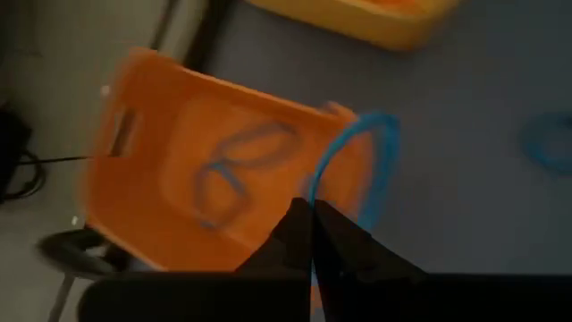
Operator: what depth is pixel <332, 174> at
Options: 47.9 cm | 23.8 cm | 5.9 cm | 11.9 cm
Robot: 23.8 cm
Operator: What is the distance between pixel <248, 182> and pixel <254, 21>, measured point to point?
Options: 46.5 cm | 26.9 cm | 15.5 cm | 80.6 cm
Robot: 15.5 cm
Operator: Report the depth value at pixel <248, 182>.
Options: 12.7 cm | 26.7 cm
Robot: 26.7 cm
